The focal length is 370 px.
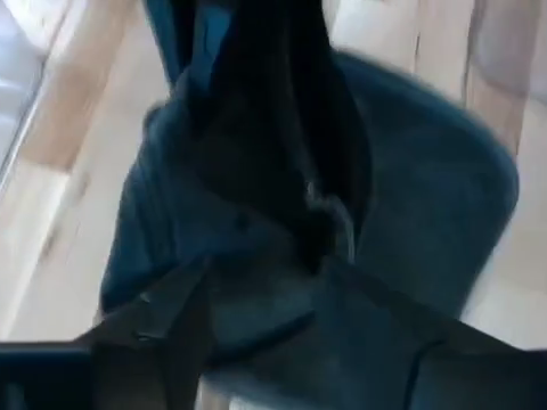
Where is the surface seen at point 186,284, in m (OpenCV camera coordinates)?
(-0.020, 0.018, 0.081)

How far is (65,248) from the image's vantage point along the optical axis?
0.21m

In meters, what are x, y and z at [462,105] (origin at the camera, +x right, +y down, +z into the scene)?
(0.119, -0.063, 0.245)

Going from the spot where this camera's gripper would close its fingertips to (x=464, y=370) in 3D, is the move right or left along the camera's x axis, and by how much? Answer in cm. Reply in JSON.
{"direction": "right", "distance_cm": 2.5}

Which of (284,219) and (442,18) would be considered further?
(442,18)

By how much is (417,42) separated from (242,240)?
19.4cm

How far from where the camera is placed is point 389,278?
0.659 feet

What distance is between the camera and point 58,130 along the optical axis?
0.22 metres

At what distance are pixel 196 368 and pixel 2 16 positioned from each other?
0.911 feet

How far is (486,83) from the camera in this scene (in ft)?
0.82

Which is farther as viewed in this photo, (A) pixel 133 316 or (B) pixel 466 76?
(B) pixel 466 76

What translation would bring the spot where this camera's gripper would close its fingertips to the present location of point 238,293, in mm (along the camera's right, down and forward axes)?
(-14, 15, 35)

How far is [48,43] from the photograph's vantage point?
0.23 meters

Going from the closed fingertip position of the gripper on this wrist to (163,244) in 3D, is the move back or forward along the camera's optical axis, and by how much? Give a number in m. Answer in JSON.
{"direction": "forward", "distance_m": 0.033}

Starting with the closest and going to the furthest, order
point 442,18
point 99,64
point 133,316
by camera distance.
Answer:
point 133,316
point 99,64
point 442,18

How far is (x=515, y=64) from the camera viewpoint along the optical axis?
25.3 cm

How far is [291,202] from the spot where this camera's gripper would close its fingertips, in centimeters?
4.5

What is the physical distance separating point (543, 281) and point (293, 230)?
17.1 cm

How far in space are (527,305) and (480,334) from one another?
7.73 inches

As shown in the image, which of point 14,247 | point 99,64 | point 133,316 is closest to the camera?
point 133,316

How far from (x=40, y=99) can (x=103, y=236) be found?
100 mm

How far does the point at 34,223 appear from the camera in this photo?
208mm

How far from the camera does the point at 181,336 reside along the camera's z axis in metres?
0.07

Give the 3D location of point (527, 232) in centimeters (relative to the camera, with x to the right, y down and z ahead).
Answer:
(15.0, 1.7, 23.2)

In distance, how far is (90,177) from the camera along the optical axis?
0.711 ft

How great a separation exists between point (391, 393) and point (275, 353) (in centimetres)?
9.0

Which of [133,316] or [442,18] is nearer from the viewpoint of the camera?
[133,316]
